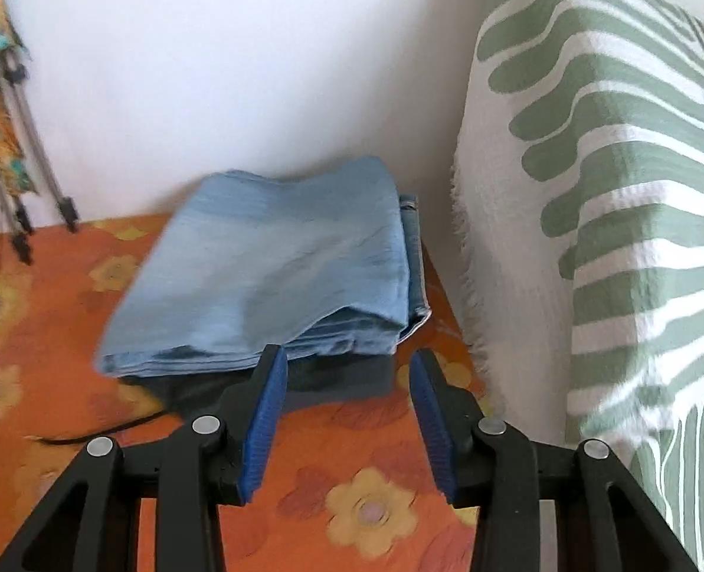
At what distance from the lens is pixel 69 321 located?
308 mm

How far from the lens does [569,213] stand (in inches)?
10.18

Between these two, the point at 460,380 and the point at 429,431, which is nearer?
the point at 429,431

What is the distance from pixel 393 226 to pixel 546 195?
0.451 ft

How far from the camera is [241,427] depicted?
0.079 metres

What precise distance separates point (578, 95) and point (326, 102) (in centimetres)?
27.4

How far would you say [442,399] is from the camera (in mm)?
89

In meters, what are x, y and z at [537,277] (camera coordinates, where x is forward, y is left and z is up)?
(0.286, -0.161, 0.006)

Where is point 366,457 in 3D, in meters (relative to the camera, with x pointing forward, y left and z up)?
(0.253, -0.012, -0.130)

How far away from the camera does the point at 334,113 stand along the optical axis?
15.44 inches

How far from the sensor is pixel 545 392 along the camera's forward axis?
0.882ft

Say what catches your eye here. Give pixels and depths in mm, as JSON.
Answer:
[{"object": "darker folded garment", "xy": [331, 385], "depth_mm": 263}, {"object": "pants", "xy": [278, 270], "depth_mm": 294}, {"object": "green-and-white striped pillow", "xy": [626, 222], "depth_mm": 198}]

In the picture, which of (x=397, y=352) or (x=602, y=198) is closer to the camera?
(x=602, y=198)

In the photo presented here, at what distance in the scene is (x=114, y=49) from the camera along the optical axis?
280mm

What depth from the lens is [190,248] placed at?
0.317 meters

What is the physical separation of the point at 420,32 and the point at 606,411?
16.06 inches

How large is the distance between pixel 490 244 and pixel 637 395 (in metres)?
0.190

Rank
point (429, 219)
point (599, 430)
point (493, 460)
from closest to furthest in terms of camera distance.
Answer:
point (493, 460)
point (599, 430)
point (429, 219)
